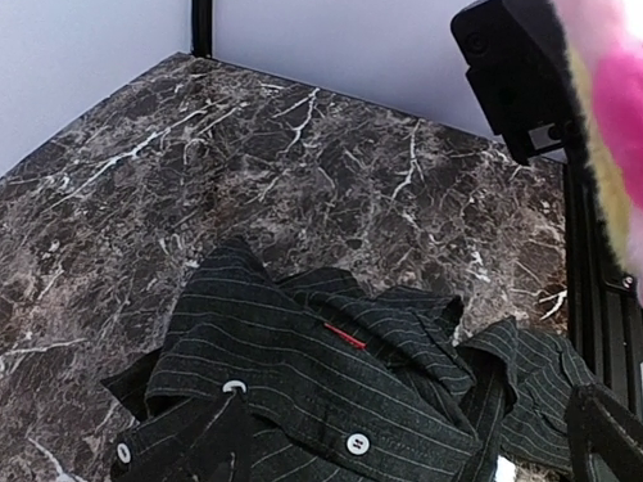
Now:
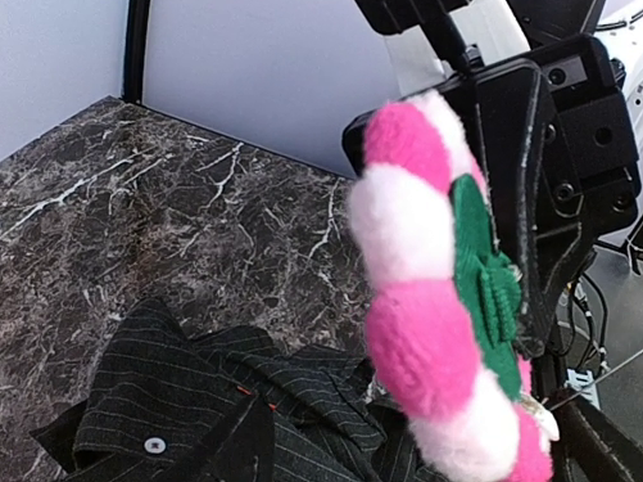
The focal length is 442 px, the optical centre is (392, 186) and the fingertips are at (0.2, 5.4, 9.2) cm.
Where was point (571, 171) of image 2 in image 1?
out of view
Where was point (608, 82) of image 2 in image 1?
out of view
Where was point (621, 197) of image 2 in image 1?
out of view
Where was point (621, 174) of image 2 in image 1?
out of view
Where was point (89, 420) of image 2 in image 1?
[163, 364]
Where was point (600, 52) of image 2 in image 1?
out of view
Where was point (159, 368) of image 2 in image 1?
[240, 307]
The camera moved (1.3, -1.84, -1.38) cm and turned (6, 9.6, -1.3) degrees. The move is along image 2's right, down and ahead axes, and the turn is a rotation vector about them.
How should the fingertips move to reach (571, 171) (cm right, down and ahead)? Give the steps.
Match in image 1: out of view, so can't triangulate
Estimated depth ≈ 13.2 cm
Right of the camera ≈ 5.7 cm
Down from the camera ≈ -0.5 cm
From the fingertips = (right, down, depth) − fingertips = (5.7, -0.5, 13.2) − (0.2, 5.4, 9.2) = (5.5, -5.9, 4.0) cm
Between the fingers? no
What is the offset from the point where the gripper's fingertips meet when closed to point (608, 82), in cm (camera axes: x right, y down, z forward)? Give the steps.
Match in image 1: out of view, so can't triangulate
Estimated depth ≈ 13.5 cm
Right of the camera ≈ 7.4 cm
Down from the camera ≈ -3.5 cm
From the fingertips = (right, down, depth) − fingertips = (7.4, -3.5, 13.5) − (0.2, 5.4, 9.2) = (7.2, -8.9, 4.3) cm
Between the fingers? no
